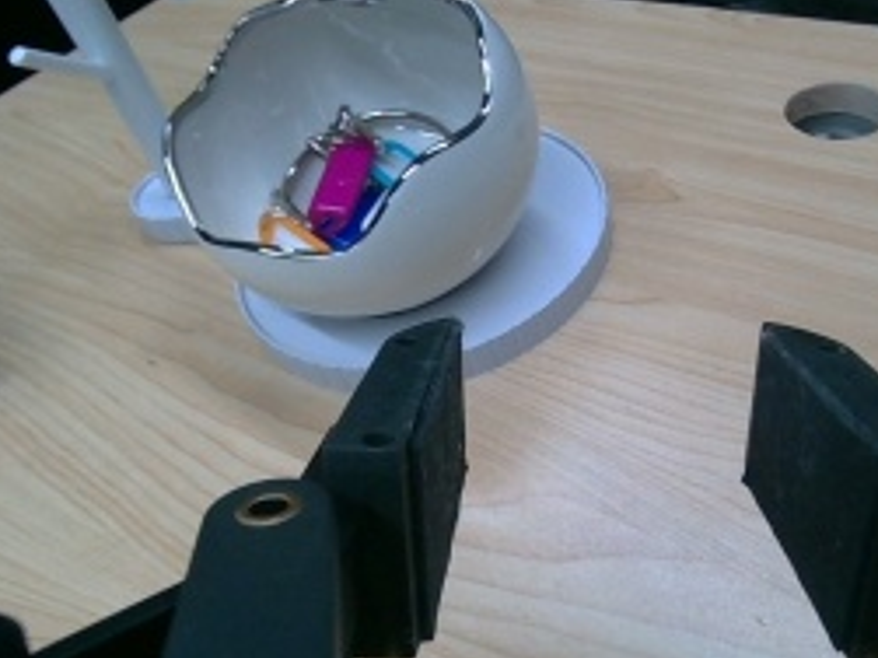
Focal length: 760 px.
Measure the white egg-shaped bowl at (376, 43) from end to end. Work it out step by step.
True size ≈ 12.4 cm
Edges: (231, 273), (488, 16)
Size in the image = √((488 − 231)² + (273 − 16)²) = 363 px
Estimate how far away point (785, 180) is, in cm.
34.1
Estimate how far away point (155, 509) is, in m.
0.277
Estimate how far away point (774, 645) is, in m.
0.212
